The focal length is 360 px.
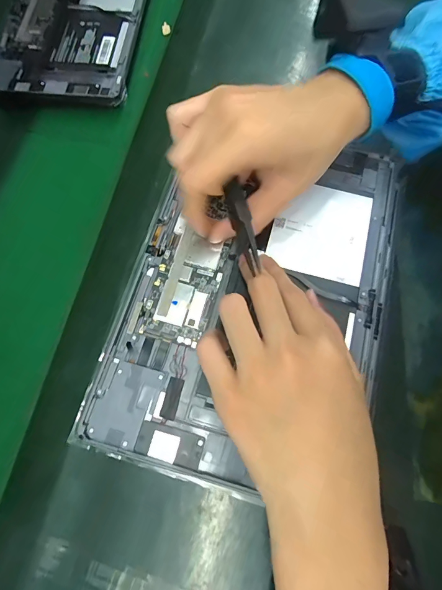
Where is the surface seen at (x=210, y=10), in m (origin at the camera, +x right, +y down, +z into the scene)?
(-0.014, -0.368, 0.430)

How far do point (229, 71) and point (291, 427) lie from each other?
40.2 cm

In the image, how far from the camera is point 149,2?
17.01 inches

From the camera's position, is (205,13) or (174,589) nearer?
(174,589)

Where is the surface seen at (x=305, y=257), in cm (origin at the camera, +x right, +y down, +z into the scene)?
(6.2, -2.8, 26.0)

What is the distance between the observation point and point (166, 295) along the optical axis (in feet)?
0.83

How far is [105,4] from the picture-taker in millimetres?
430

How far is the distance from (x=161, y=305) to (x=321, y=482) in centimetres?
14.0

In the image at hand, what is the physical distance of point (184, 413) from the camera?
0.24 meters

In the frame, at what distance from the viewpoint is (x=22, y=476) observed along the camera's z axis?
0.31 meters

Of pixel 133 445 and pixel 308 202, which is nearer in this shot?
pixel 133 445

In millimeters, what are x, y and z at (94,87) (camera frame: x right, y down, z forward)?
(-144, -237, 393)

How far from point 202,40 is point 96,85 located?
0.457 ft

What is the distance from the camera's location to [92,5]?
42.9cm

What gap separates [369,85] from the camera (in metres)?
0.23

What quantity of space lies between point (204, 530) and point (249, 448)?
0.15 m

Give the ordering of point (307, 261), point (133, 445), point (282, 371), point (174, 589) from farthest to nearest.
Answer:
point (174, 589) → point (307, 261) → point (133, 445) → point (282, 371)

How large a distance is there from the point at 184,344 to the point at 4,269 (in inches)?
10.73

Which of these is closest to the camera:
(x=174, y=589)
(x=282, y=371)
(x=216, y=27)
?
(x=282, y=371)

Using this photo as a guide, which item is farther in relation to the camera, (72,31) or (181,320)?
(72,31)

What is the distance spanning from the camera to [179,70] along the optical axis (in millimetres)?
413

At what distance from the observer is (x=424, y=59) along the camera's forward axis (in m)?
0.23

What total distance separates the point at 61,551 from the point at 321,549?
0.22 metres
